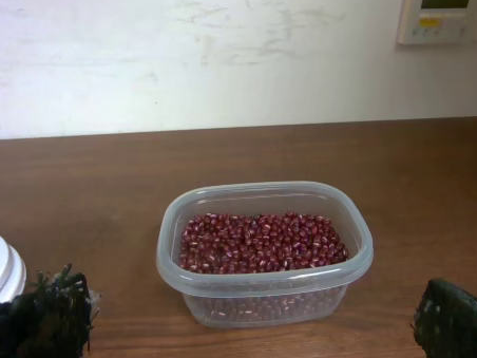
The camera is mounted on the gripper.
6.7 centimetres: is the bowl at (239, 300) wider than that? Yes
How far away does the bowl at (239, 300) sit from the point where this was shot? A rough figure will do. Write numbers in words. Twenty-four centimetres
